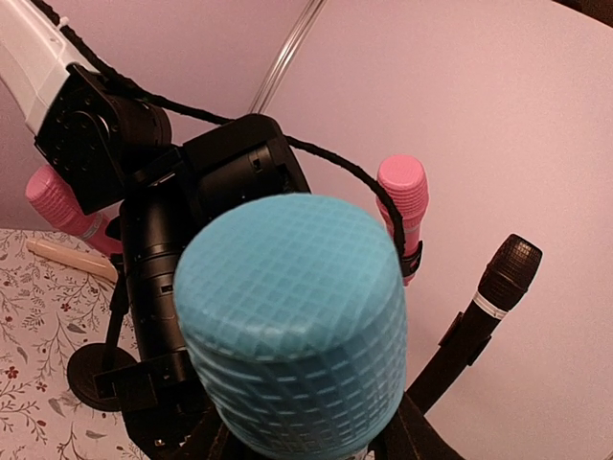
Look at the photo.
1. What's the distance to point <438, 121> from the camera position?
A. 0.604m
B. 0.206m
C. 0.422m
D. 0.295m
A.
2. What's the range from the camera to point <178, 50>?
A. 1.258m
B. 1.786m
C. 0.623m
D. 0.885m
C.
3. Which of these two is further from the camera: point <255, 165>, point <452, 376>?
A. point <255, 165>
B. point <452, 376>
B.
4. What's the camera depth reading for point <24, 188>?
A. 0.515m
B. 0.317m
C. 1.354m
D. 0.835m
A.
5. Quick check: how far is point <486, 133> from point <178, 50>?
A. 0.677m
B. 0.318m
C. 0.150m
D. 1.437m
A.
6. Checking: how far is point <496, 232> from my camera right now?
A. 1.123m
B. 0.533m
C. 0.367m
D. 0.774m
B.
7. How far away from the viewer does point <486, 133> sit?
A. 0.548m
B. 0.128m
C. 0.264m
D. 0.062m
A.
